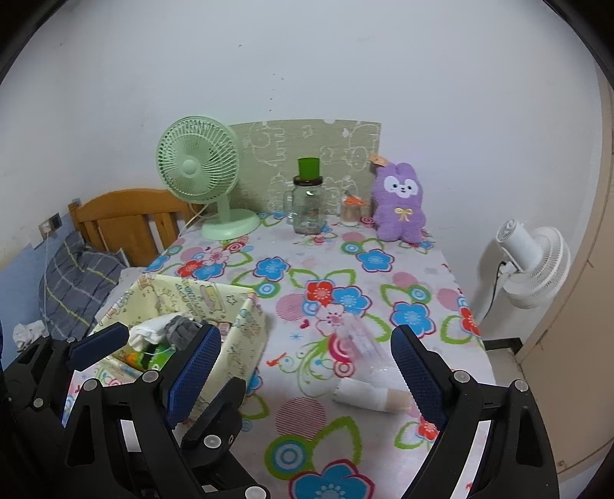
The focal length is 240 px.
Estimate how far from the lens the yellow fabric storage box at pixel (250, 326) is. In millimetres, please.
261

Estimate how far from the lens the surface at (175, 323) is. In millimetres, please.
252

Estimate how far from the lens the purple plush rabbit at pixel (401, 207) is. In millimetres, please.
533

Estimate how far from the lens the surface at (228, 213) is. In millimetres, please.
626

Estimate how far from the lens the surface at (314, 319) is. In millimetres, please.
368

Estimate how far from the lens the surface at (235, 327) is. In millimetres, please.
232

Looking at this photo, is the surface at (459, 323) or the surface at (311, 129) farther from where the picture was taken?
surface at (311, 129)

Can you tell how far the surface at (123, 223) is from the camera (millimetres)?
804

